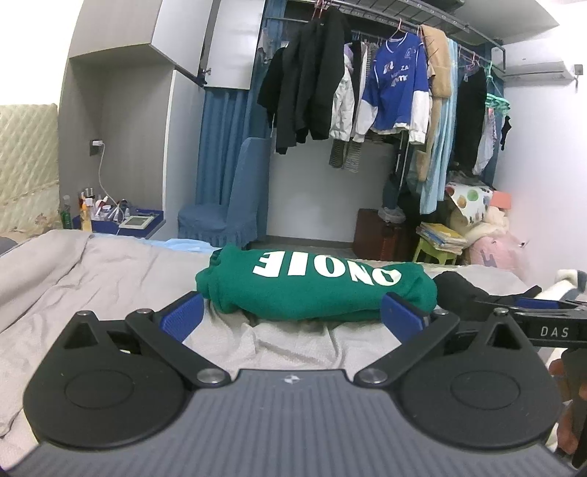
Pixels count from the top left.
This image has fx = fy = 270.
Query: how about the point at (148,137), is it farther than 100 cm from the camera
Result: Yep.
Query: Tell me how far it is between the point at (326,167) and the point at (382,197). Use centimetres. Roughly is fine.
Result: Approx. 62 cm.
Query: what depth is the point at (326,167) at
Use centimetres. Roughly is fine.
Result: Approx. 247 cm.
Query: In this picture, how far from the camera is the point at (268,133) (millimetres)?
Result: Approx. 2191 mm.
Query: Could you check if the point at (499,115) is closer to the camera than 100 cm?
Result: Nope.
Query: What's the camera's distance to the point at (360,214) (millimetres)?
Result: Approx. 2591 mm.
